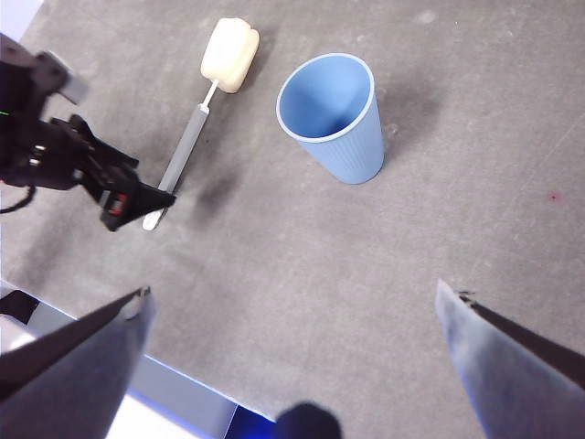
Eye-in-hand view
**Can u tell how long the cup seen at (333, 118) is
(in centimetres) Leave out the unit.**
11.4

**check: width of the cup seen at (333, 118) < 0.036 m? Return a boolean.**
false

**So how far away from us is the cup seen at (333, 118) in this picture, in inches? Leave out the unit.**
16.1

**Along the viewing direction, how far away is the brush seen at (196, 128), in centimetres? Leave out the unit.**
50.4

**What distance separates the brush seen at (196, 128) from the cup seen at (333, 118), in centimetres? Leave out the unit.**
18.6

